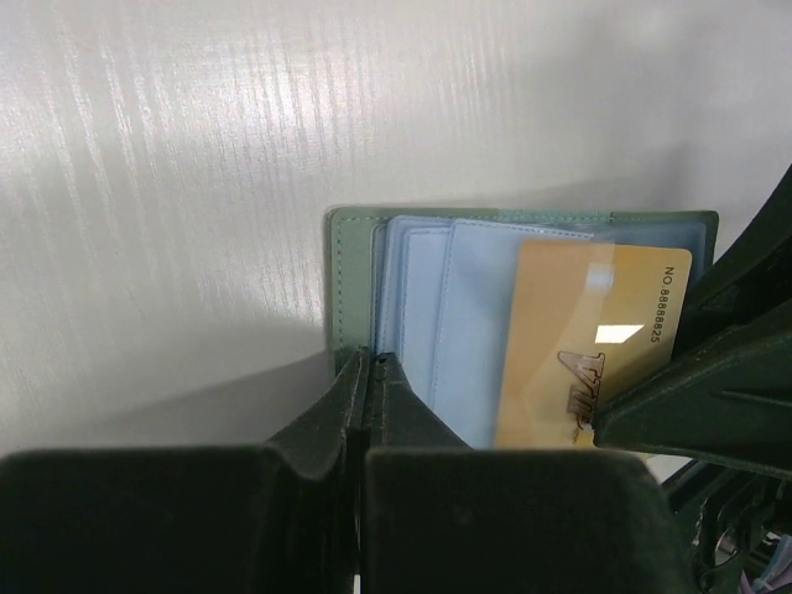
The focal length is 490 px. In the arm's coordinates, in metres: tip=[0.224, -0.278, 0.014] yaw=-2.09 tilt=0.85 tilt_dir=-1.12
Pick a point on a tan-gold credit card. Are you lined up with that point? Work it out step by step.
Tan-gold credit card: pixel (597, 334)
Where the gripper would land, going straight down: (368, 358)
Error right in the picture ≈ 0.061 m
Error up in the picture ≈ 0.007 m
Picture right, in the arm's axes = (cos(yaw), sin(yaw)) = (cos(-2.09), sin(-2.09)) = (-0.496, -0.868)
Picture up, in the arm's axes = (-sin(yaw), cos(yaw)) = (0.868, -0.496)
Move = error right * picture right + error up * picture up = 0.061 * (-0.496, -0.868) + 0.007 * (0.868, -0.496) = (-0.024, -0.056) m
Target = tip + move = (0.224, -0.278) + (-0.024, -0.056) = (0.200, -0.334) m
Length of the move = sqrt((-0.024)^2 + (-0.056)^2) = 0.061 m
Lined up (within 0.02 m)? 0.061 >= 0.02, so no
